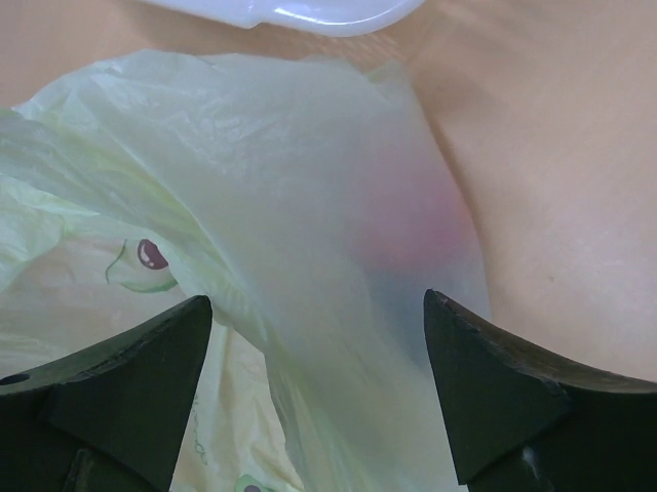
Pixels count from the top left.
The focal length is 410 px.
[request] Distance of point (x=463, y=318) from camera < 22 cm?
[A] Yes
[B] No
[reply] [A] Yes
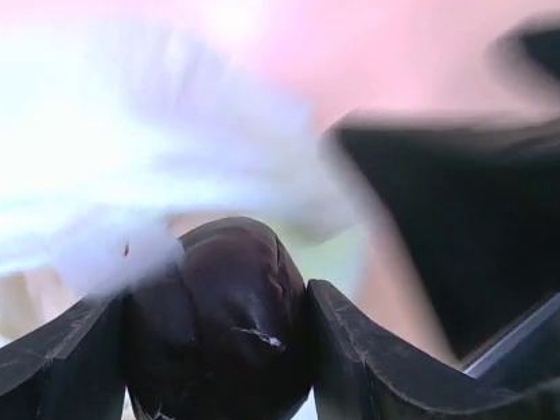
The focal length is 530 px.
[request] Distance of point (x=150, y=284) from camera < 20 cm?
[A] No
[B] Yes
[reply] [B] Yes
